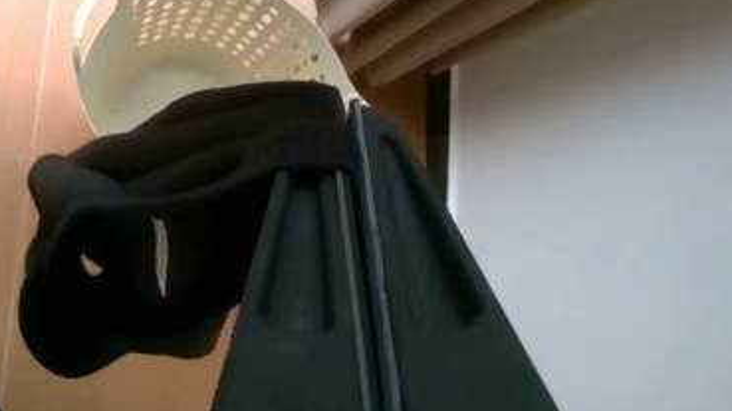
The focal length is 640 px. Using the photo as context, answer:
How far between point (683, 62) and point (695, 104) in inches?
2.65

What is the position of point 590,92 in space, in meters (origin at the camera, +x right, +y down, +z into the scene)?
(0.369, -0.190, 1.105)

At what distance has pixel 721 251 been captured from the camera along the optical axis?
2.941 ft

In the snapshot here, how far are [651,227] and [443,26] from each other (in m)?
0.470

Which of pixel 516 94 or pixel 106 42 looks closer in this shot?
pixel 106 42

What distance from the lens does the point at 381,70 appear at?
1353mm

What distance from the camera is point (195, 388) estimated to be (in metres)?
1.225

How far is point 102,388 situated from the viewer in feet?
3.753

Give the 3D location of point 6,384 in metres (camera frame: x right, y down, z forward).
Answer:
(-0.626, 0.313, 1.073)

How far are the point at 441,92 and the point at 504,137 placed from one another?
236 millimetres

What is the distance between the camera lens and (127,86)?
117.1 centimetres

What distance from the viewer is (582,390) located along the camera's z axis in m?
1.077

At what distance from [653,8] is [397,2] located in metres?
0.404

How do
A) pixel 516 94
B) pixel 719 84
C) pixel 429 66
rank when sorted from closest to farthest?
1. pixel 719 84
2. pixel 516 94
3. pixel 429 66

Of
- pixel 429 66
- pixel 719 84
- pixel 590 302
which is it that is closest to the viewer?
pixel 719 84

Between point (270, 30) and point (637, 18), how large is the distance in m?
0.594

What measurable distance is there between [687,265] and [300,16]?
26.63 inches

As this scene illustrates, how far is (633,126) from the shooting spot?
102.7 cm

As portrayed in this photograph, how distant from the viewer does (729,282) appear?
2.899 ft

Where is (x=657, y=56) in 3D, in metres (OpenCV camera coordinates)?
(0.431, -0.224, 0.995)

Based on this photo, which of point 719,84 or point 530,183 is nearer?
point 719,84

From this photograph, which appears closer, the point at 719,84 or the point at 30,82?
the point at 719,84

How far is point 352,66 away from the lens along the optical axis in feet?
4.363
